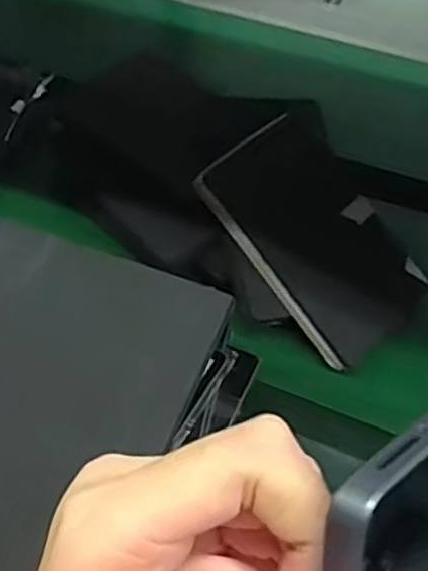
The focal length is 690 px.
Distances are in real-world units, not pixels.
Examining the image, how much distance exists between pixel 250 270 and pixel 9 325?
10.22 inches

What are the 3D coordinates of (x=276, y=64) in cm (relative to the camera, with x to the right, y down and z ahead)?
(10.4, -37.8, 124.5)

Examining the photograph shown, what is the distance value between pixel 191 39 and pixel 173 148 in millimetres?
501

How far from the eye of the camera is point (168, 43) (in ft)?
4.174

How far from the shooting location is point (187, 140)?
833 mm

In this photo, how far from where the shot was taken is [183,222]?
2.612 feet

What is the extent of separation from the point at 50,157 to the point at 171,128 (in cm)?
17.1

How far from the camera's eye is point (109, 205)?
83.9 cm

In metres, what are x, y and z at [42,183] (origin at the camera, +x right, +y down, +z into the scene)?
(-0.221, -0.129, 0.890)

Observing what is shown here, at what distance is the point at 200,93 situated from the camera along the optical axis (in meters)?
0.841

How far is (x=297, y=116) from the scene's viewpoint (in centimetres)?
81.8

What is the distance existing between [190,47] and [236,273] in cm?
67.1

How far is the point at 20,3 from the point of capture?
4.074ft

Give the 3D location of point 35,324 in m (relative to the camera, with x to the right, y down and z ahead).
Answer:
(-0.156, 0.035, 0.595)

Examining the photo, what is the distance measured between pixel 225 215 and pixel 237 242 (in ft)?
0.099

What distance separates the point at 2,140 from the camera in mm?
932

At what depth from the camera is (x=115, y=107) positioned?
0.890 metres
